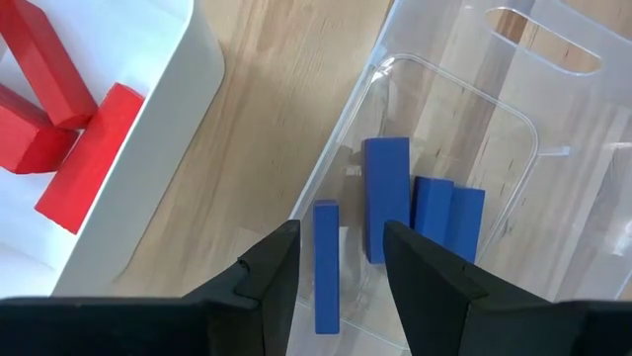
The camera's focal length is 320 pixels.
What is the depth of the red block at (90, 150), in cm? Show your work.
Physical size: about 9.1 cm
Edge pixels: (55, 221), (124, 86)
Size in the image = sqrt((124 - 55)^2 + (221 - 86)^2) = 152 px
Distance = focal length * physical size / size in the image = 320 * 9.1 / 152 = 19.2 cm
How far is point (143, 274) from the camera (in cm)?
21.0
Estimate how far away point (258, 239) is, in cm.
21.0
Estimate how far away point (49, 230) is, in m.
0.205
